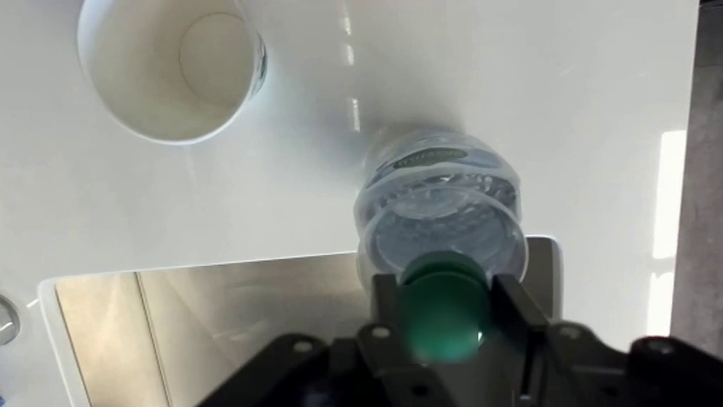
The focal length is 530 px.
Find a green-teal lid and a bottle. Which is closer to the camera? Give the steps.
Green-teal lid: at (446, 308), depth ≈ 16.1 cm
Bottle: at (442, 215), depth ≈ 19.9 cm
Depths: 16.1 < 19.9
Closer to the camera: green-teal lid
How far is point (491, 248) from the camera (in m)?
0.195
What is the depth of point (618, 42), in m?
0.351
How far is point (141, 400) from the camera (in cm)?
61.1
